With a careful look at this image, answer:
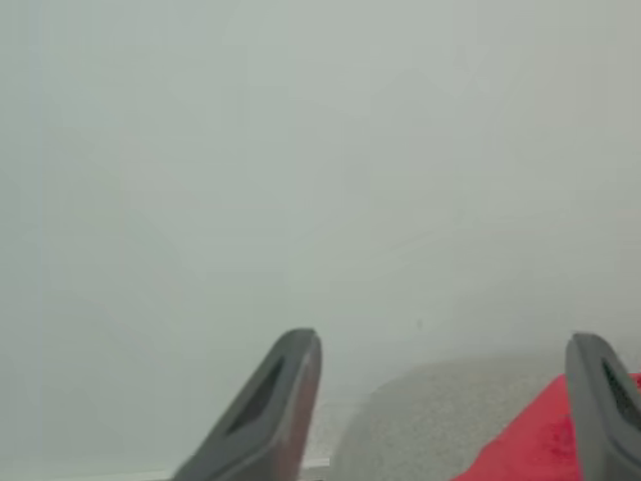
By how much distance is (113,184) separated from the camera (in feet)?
2.087

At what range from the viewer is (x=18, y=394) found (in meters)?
0.709

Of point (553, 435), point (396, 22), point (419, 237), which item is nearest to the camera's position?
point (553, 435)

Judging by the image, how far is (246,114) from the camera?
0.614 metres

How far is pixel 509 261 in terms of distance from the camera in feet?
2.171

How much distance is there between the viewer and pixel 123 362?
2.289 ft

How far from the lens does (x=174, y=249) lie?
25.89 inches

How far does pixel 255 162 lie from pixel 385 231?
141 mm

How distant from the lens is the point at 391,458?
0.365 meters

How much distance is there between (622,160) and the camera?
2.046 feet

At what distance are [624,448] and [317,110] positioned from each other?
56.0 cm

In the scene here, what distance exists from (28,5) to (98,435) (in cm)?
43.0

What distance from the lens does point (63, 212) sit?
64.5 cm

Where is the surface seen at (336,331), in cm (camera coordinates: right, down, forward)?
(1.7, 9.9, 68.8)

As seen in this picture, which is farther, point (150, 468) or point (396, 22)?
point (150, 468)

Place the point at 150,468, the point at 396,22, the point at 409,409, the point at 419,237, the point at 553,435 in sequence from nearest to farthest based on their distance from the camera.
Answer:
the point at 553,435 < the point at 409,409 < the point at 396,22 < the point at 419,237 < the point at 150,468

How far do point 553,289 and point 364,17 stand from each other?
344mm

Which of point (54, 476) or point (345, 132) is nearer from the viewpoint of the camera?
point (345, 132)

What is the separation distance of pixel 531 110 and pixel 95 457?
60.2cm

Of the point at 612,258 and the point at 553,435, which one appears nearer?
the point at 553,435

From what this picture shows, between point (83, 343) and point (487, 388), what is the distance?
0.455 m

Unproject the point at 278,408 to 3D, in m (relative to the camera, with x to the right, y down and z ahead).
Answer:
(-0.006, 0.024, 0.089)

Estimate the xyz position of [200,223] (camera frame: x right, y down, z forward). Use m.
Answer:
(-0.113, -0.015, 0.648)
